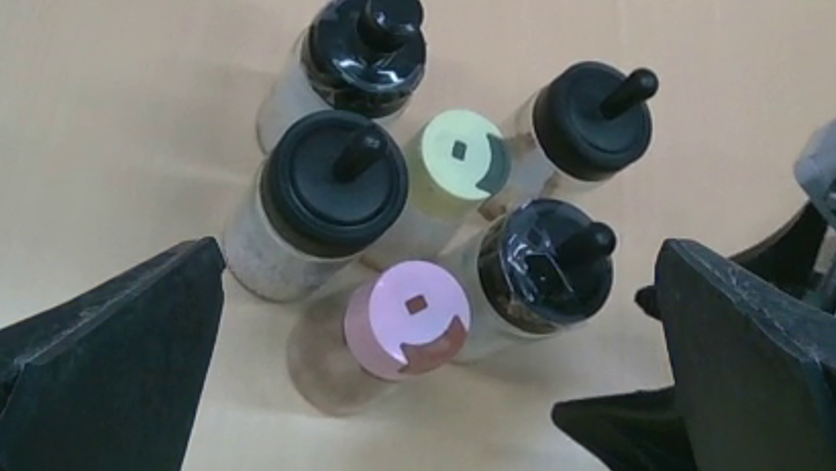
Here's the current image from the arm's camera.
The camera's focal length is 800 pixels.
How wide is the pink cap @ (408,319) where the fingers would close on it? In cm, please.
About 5.3 centimetres
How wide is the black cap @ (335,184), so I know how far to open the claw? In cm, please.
About 6.3 centimetres
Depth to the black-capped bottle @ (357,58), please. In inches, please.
About 14.1 inches
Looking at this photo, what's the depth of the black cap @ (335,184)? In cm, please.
About 33.7 centimetres
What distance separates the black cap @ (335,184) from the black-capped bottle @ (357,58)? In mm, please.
About 61 millimetres
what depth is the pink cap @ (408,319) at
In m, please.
About 0.333 metres
